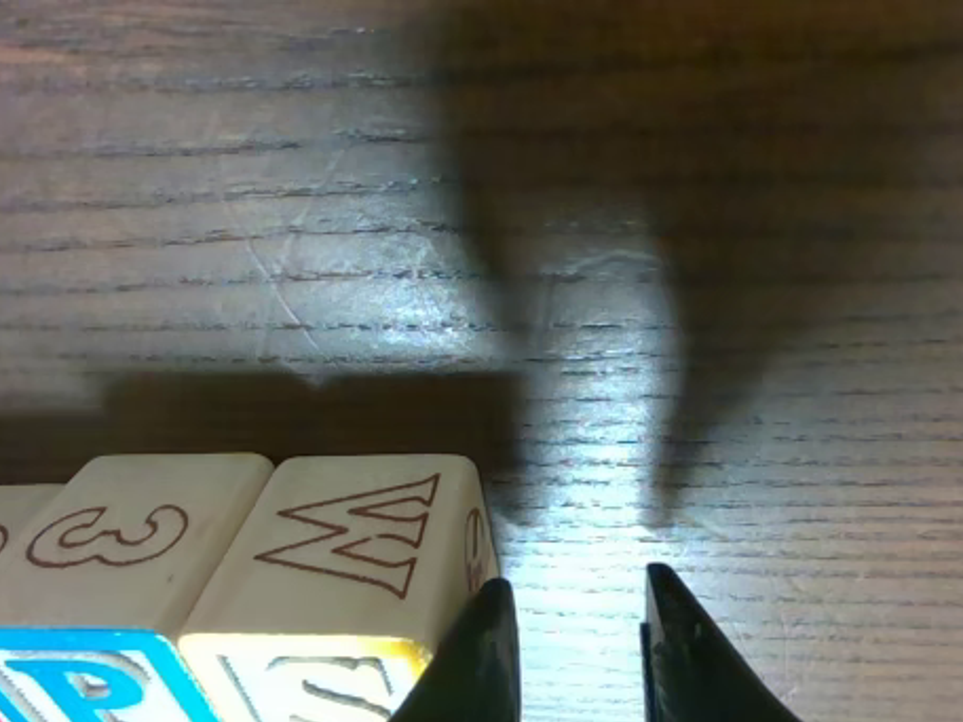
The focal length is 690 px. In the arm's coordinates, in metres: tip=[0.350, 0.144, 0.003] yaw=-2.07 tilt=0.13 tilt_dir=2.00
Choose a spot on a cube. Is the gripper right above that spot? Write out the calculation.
Cube: at (360, 560)
Going straight down, the gripper lands at: (558, 554)
Error right in the picture: about -0.022 m
Error up in the picture: about 0.018 m
Picture right, in the arm's axes = (cos(yaw), sin(yaw)) = (cos(-2.07), sin(-2.07)) = (-0.479, -0.878)
Picture up, in the arm's axes = (-sin(yaw), cos(yaw)) = (0.878, -0.479)
Move = error right * picture right + error up * picture up = -0.022 * (-0.479, -0.878) + 0.018 * (0.878, -0.479) = (0.026, 0.011) m
New position = tip + move = (0.350, 0.144) + (0.026, 0.011) = (0.376, 0.155) m
Length of the move = sqrt(0.026^2 + 0.011^2) = 0.028 m
Lined up (within 0.02 m)? 0.028 >= 0.02, so no
